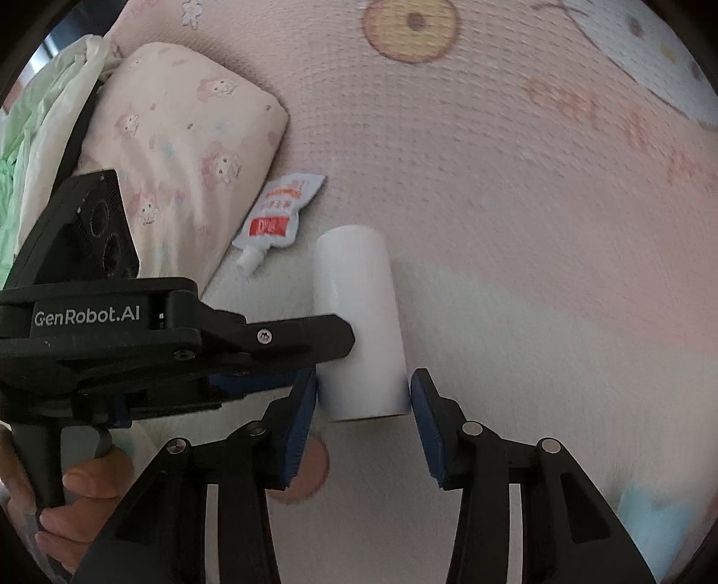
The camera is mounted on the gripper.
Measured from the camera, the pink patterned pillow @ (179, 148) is 18.8 cm away.
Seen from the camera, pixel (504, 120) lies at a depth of 11.6 cm.
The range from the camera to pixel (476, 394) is 14.8 cm.
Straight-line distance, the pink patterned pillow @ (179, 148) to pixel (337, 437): 28.1 cm.
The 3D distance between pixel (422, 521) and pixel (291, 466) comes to 11.0 cm.
